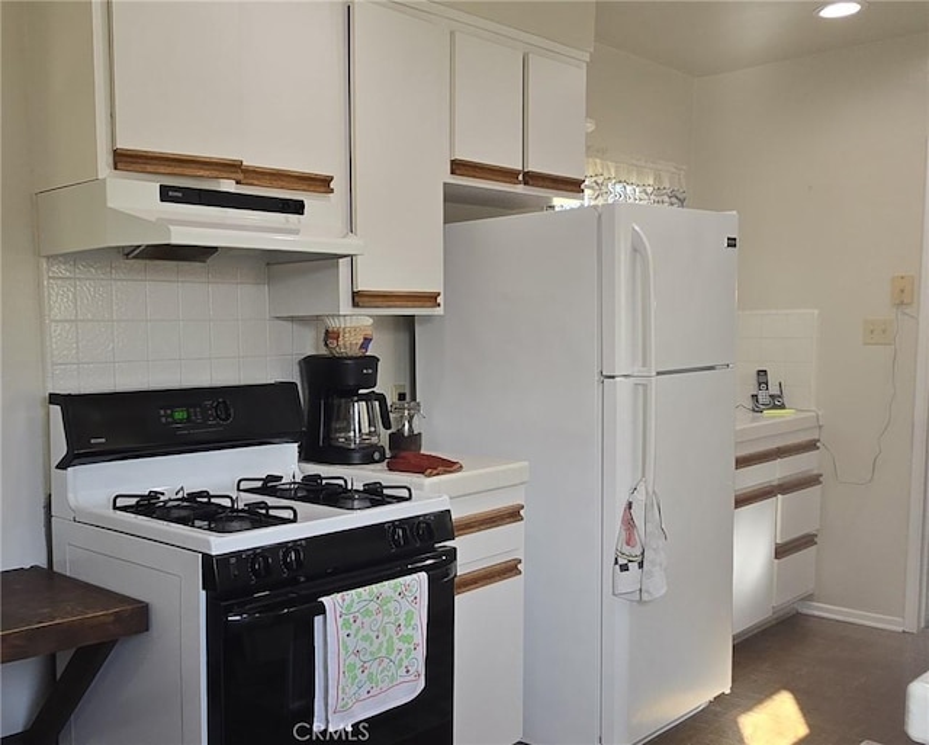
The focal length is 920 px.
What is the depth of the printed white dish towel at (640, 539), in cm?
258.2
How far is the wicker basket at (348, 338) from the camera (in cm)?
258.2
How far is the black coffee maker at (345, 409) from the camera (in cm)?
260.7
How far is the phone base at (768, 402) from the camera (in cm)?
411.3
